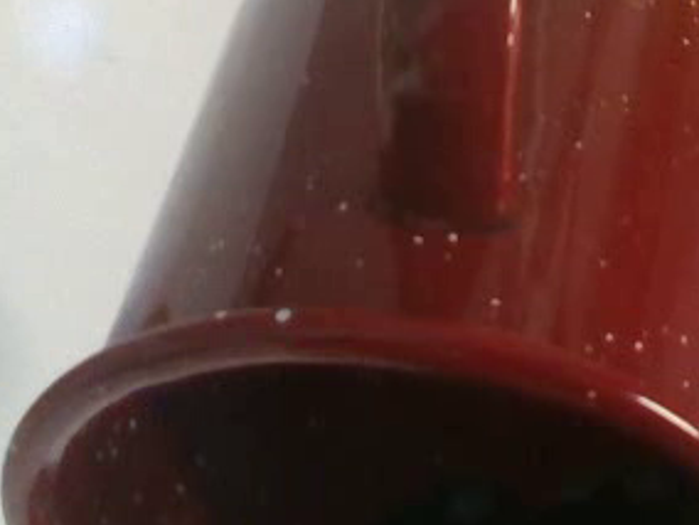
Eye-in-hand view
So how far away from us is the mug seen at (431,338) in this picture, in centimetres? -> 13.0cm.
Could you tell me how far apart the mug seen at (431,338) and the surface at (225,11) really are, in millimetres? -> 308mm.
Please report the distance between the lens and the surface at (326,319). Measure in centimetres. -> 13.2cm.
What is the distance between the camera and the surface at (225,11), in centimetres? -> 42.5cm.
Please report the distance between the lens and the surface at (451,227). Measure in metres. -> 0.140m.
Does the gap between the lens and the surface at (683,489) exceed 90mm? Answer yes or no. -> Yes.
